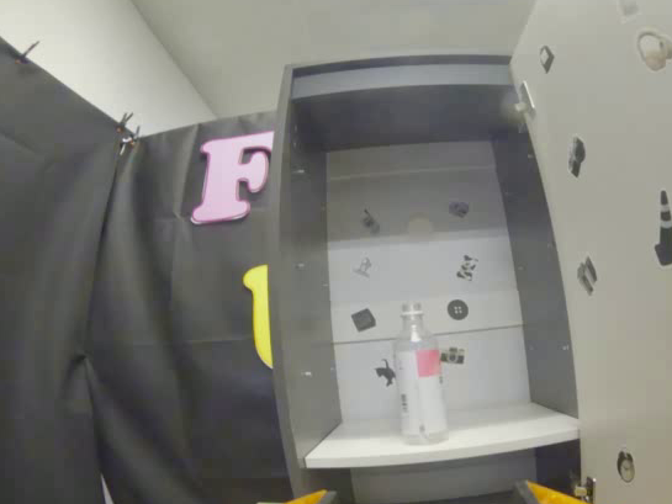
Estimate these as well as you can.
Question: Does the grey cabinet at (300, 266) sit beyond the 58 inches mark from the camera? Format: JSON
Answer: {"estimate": false}

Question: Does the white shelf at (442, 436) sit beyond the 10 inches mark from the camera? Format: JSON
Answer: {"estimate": true}

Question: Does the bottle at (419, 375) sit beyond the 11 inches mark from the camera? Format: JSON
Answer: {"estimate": true}

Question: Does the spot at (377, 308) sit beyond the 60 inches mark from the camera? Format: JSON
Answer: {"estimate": false}

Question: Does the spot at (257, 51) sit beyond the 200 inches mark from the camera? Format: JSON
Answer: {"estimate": false}

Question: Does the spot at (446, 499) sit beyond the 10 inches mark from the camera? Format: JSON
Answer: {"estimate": true}

